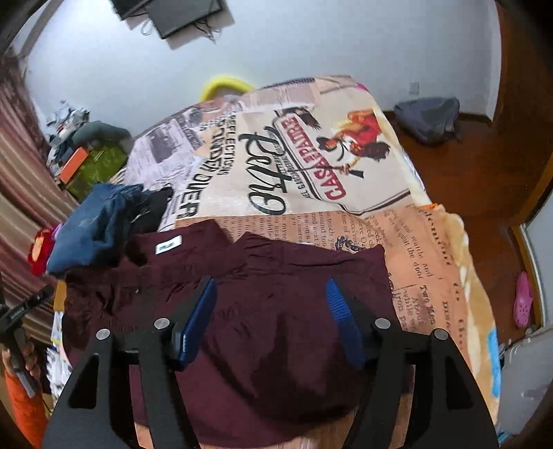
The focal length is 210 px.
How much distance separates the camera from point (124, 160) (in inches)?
55.39

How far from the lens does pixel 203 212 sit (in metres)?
0.333

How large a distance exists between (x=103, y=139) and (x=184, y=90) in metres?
0.728

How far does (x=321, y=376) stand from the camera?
5.87 inches

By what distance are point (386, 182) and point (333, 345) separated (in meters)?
0.301

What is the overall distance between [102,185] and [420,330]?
65.4 cm

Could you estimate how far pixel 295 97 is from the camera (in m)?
0.475

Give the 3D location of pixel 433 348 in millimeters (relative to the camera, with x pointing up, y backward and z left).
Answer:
(-44, -51, -60)

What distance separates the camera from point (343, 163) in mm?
380

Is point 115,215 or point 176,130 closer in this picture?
point 115,215

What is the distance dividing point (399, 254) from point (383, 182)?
0.182 m

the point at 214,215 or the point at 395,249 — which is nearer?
the point at 395,249

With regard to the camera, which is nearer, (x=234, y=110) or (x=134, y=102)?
(x=234, y=110)

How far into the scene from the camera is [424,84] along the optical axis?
88.2cm

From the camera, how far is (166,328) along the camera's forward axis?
68mm

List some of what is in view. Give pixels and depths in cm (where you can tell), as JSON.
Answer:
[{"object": "maroon garment", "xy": [277, 311]}, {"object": "bed", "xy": [425, 249], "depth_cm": 20.2}]

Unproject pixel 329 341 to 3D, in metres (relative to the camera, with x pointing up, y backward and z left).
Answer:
(-0.101, -0.167, -0.054)

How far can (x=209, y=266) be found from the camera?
0.836ft
